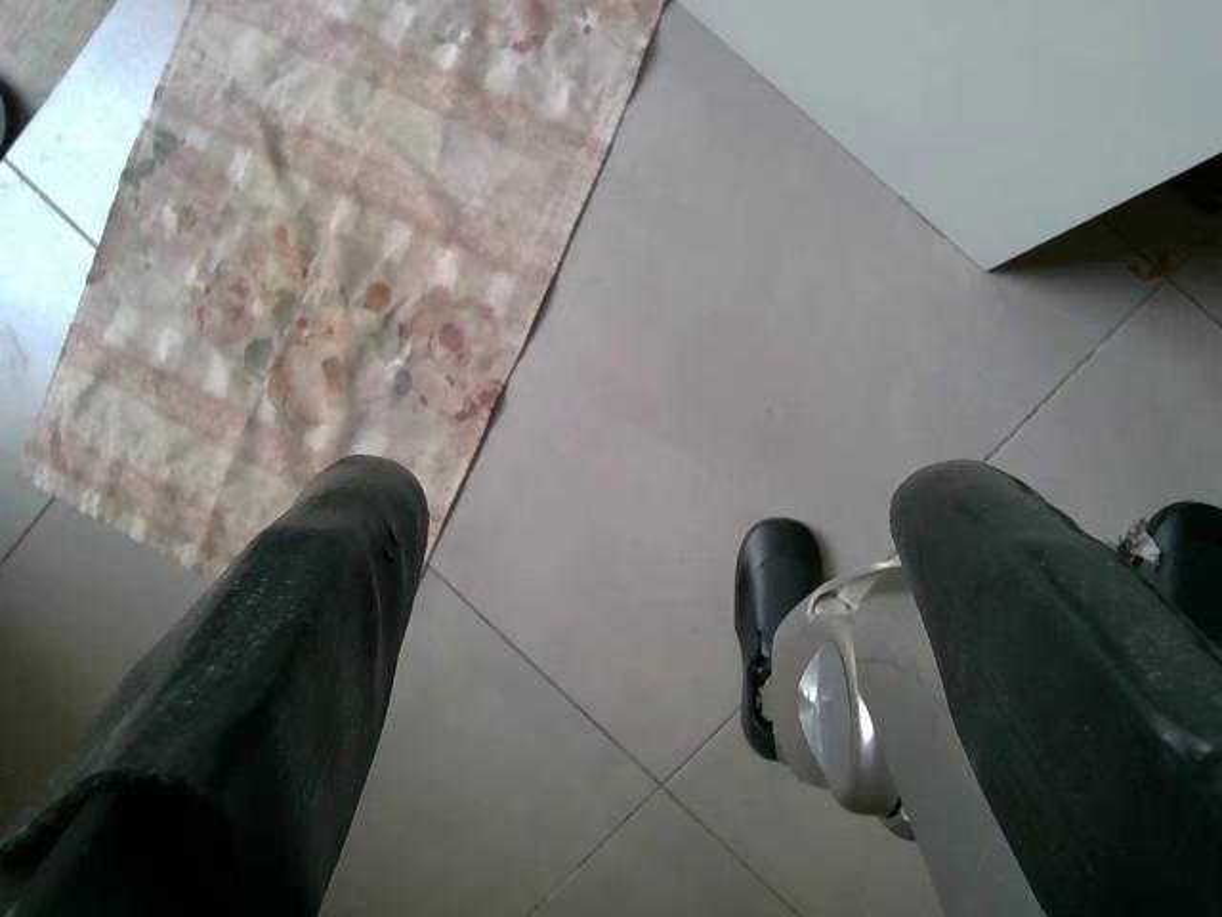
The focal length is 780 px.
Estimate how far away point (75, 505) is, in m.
0.692
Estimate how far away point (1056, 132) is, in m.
0.399
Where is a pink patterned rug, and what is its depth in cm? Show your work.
Location: (346, 251)
Edges: (129, 163), (530, 328)
Size in the image = √((530 − 129)² + (328 − 163)²) = 434 px
Actual size ≈ 38.3 cm
Depth = focal length × actual size ÷ size in the image = 780 × 38.3 ÷ 434 = 68.8 cm
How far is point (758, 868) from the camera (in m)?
0.661
